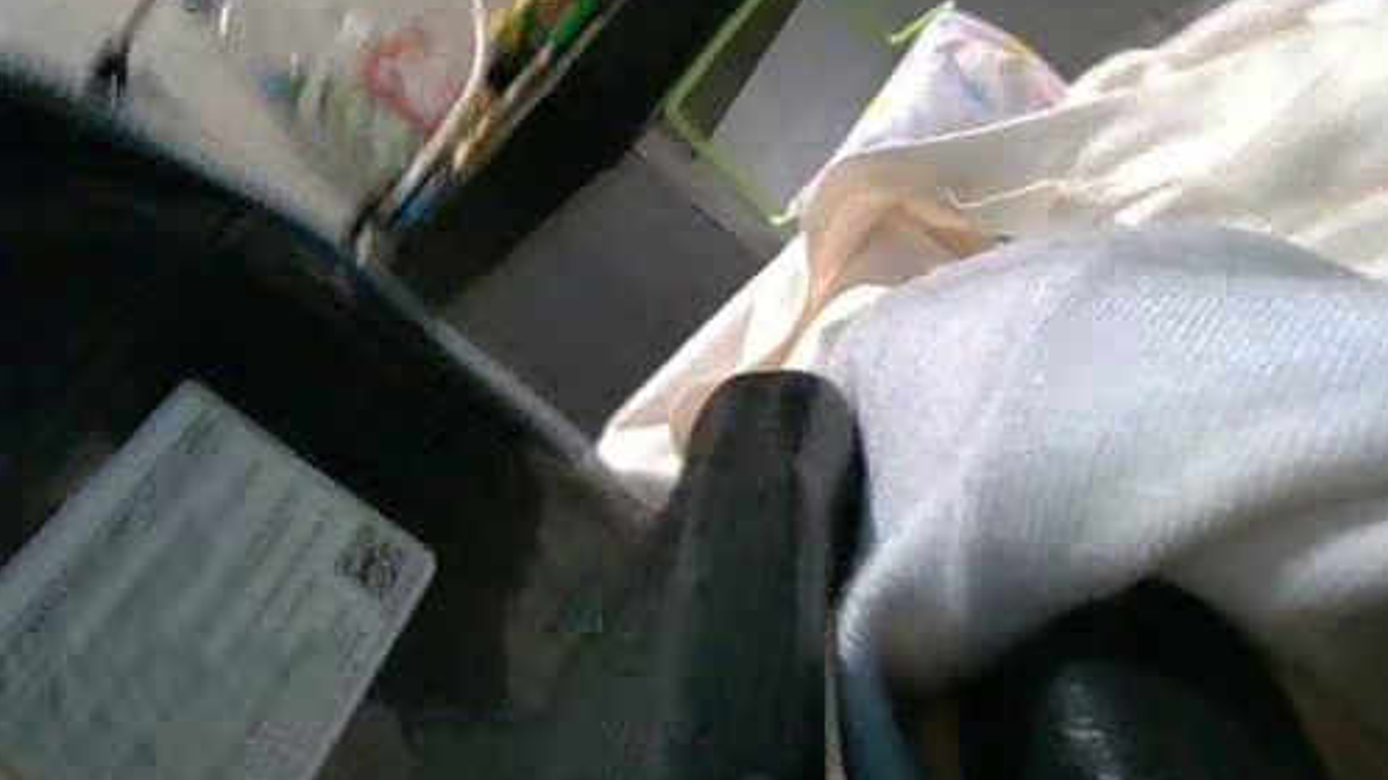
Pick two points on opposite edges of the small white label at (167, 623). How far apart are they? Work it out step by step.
True span ≈ 5.4 cm
Endpoints: (42, 533), (334, 743)
Apparent span = √((334 − 42)² + (743 − 533)²) = 360 px
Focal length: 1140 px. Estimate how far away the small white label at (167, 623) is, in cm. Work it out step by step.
Depth = focal length × true span / apparent span = 1140 × 5.4 / 360 = 17.1 cm
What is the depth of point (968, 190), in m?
0.28
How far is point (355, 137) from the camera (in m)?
1.00
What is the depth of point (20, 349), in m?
0.18
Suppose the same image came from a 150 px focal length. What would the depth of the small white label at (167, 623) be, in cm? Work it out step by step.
Depth = focal length × true span / apparent span = 150 × 5.4 / 360 = 2.2 cm
